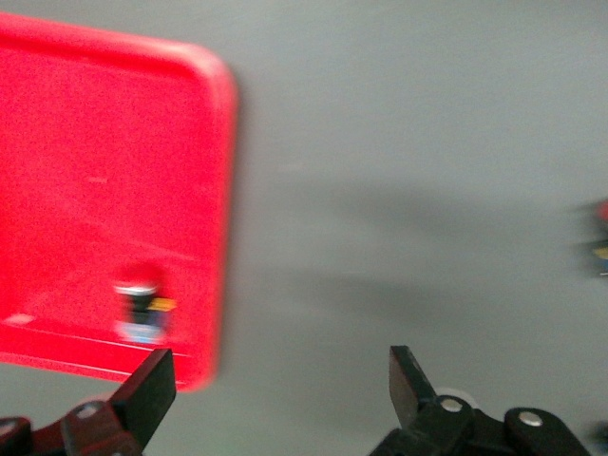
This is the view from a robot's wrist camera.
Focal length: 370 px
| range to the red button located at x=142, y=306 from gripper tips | 245 millimeters |
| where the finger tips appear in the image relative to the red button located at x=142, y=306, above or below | below |
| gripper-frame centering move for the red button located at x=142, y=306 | 150 millimeters left / 27 millimeters down |
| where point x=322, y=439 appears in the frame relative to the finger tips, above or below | below |
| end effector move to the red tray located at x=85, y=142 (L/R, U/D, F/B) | 187 millimeters left / 127 millimeters up / 172 millimeters forward |
